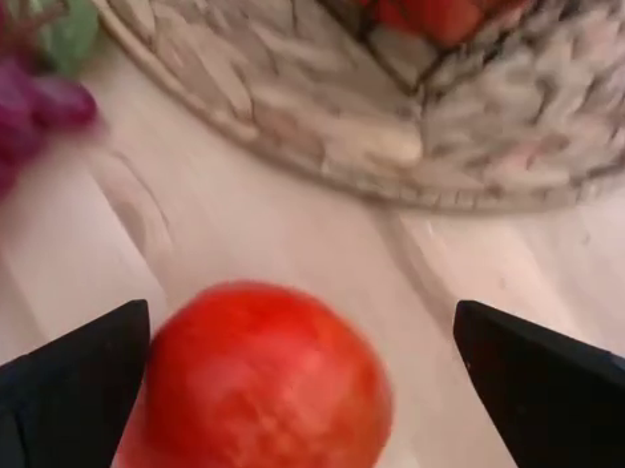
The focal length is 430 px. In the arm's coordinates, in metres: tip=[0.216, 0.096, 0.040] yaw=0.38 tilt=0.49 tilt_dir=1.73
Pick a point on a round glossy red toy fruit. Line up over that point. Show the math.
Round glossy red toy fruit: pixel (266, 400)
Where the gripper would land: (278, 308)
Gap right in the image ≈ -0.012 m
Gap up in the image ≈ -0.018 m
Image right, in the arm's axes = (cos(yaw), sin(yaw)) = (cos(0.38), sin(0.38)) = (0.929, 0.371)
Image up, in the arm's axes = (-sin(yaw), cos(yaw)) = (-0.371, 0.929)
Move = gap right · image right + gap up · image up = -0.012 · (0.929, 0.371) + (-0.018) · (-0.371, 0.929) = (-0.004, -0.021) m
New position = tip + move = (0.216, 0.096) + (-0.004, -0.021) = (0.212, 0.075) m
Distance to move = √((-0.004)² + (-0.021)²) = 0.021 m
Lined up before the move (within 0.02 m)? 0.021 ≥ 0.02, so no
